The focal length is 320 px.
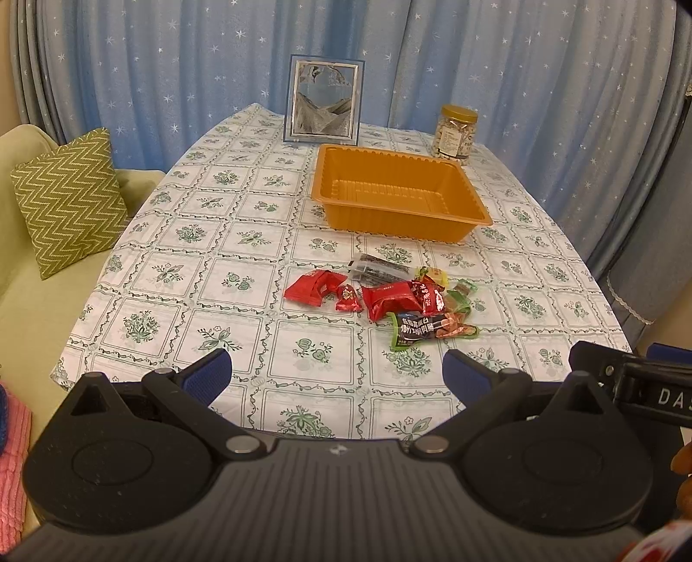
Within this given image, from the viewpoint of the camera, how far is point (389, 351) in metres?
0.34

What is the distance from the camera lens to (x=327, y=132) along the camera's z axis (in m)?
0.70

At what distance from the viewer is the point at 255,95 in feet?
2.90

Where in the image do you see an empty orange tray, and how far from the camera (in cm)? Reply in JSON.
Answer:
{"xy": [402, 216], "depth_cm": 45.4}

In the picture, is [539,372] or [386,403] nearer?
[386,403]

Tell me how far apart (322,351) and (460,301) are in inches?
7.49

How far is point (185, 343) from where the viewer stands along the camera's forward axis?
315 millimetres

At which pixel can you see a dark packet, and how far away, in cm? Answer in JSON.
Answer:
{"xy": [376, 268], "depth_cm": 40.2}

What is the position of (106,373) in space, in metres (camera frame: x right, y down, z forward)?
(-0.247, 0.107, 0.268)

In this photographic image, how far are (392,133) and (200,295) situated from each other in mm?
744

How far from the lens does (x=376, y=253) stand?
0.46 metres

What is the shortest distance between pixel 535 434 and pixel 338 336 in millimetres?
298

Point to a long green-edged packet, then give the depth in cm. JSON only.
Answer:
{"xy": [433, 329], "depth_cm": 34.1}

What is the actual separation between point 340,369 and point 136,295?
0.27 m

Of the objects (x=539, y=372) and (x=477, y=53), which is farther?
(x=477, y=53)

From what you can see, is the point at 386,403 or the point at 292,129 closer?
the point at 386,403

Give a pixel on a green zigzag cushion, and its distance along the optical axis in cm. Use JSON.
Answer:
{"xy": [69, 199], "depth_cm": 71.5}

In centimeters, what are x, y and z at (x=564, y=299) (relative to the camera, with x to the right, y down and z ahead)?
(36.2, 4.2, 42.4)

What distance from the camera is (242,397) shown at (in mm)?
283

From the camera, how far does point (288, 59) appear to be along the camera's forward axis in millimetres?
814

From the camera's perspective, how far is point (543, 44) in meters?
0.72
